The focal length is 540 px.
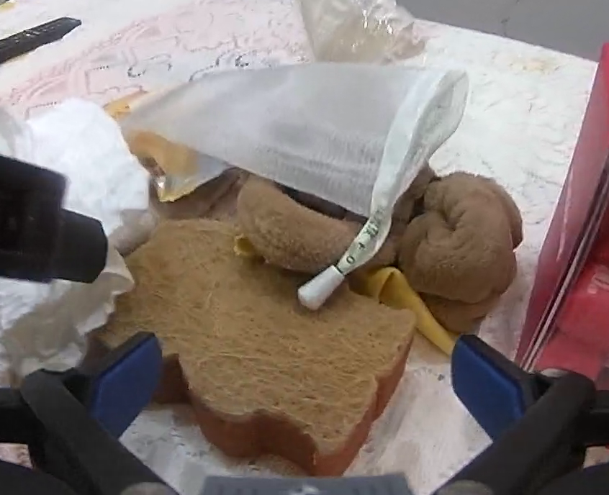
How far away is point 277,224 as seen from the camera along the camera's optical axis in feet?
0.647

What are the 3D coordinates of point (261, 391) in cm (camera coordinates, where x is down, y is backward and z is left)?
(4.4, -16.3, 1.3)

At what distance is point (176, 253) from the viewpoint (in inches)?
7.99

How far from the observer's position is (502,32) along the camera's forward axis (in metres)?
1.481

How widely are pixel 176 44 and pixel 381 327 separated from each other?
384 mm

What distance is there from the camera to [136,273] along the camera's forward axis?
0.196 meters

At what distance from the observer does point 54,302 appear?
16.6 centimetres

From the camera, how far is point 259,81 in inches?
9.72

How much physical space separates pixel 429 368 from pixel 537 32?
1.545 metres

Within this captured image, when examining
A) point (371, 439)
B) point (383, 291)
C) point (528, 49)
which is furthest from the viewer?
point (528, 49)

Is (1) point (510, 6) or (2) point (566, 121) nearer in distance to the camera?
(2) point (566, 121)

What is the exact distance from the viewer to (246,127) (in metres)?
0.227

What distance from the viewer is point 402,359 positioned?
18.4 cm

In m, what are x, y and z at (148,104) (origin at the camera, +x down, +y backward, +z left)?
(-0.071, -0.258, 0.079)

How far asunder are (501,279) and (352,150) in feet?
0.248

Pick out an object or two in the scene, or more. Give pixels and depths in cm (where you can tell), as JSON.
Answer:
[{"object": "white mesh drawstring bag", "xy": [317, 130]}, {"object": "toast-shaped plush", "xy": [265, 340], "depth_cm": 17.6}]

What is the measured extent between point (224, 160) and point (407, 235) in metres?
0.085

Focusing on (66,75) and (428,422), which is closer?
(428,422)
